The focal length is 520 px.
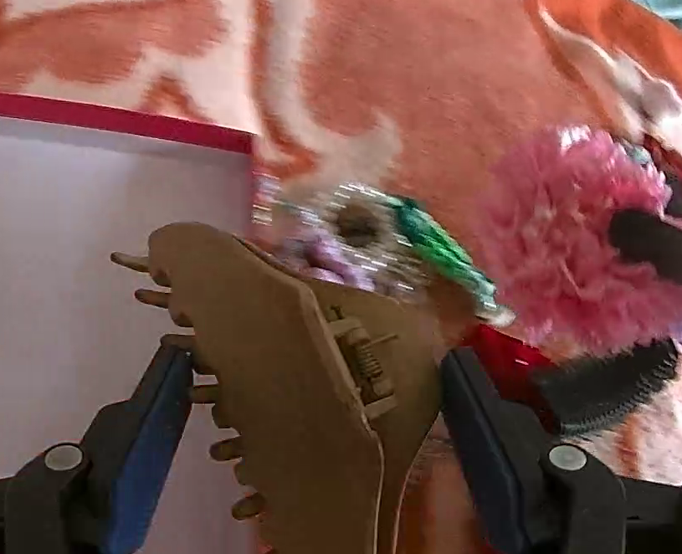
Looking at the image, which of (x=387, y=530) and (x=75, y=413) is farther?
(x=75, y=413)

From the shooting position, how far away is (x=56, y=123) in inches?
8.80

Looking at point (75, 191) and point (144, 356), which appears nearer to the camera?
point (144, 356)

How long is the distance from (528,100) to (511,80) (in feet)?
0.069

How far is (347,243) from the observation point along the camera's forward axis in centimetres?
27.9

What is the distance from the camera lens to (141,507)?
8.0 centimetres

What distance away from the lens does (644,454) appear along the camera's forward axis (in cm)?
25.3

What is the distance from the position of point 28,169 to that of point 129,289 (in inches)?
3.31

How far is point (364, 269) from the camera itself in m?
0.270

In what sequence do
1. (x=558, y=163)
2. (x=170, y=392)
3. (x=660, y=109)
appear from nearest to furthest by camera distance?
(x=170, y=392) < (x=558, y=163) < (x=660, y=109)

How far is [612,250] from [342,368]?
12.3cm

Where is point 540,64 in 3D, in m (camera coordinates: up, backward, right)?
(0.186, -0.411, 0.183)

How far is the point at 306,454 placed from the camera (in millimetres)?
105

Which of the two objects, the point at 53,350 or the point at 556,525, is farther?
the point at 53,350

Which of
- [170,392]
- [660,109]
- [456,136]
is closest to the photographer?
[170,392]

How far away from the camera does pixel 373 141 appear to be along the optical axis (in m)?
0.325

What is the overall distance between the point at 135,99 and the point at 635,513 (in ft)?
0.960

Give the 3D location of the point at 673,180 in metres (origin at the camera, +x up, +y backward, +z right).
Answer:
(0.075, -0.372, 0.288)

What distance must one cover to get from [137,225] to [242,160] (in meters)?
0.068

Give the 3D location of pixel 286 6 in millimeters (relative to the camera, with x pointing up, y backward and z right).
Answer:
(197, -339, -39)

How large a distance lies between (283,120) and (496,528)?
0.280m

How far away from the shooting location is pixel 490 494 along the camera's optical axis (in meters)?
0.086

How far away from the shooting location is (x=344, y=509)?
0.332 feet
